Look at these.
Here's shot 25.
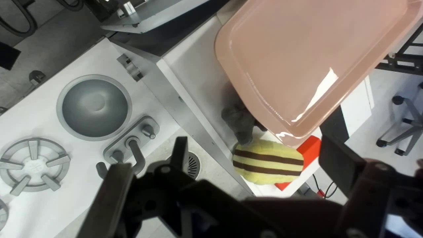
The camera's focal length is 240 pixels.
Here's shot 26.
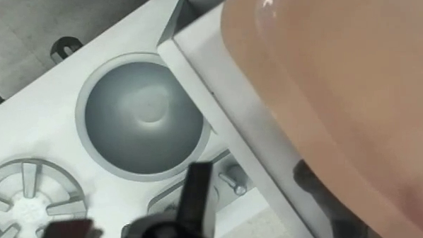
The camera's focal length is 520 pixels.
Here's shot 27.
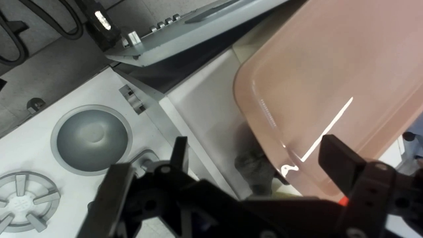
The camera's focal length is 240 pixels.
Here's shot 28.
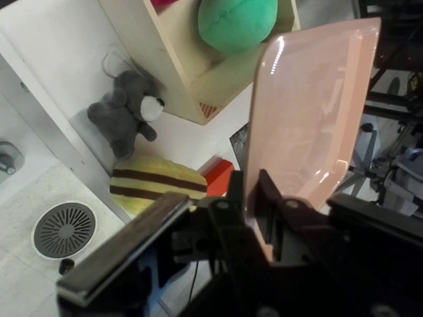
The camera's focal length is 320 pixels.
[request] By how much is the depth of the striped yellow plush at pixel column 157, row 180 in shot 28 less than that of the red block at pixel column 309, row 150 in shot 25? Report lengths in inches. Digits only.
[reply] 4.0
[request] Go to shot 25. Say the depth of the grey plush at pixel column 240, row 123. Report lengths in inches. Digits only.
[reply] 10.2
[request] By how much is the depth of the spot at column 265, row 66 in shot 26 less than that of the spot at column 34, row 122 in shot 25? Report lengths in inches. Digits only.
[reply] 14.1
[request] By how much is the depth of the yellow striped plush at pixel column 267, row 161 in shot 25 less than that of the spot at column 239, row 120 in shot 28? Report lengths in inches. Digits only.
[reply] 4.1
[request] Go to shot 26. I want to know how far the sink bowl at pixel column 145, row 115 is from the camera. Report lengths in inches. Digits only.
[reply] 26.3
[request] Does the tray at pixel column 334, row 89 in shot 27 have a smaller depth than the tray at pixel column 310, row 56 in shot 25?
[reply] Yes
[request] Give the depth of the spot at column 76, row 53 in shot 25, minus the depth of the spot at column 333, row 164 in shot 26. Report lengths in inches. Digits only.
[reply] 27.4
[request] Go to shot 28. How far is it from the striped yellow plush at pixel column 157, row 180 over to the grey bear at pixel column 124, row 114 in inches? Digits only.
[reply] 2.2
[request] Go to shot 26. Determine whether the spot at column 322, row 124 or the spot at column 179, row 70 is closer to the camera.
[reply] spot at column 322, row 124
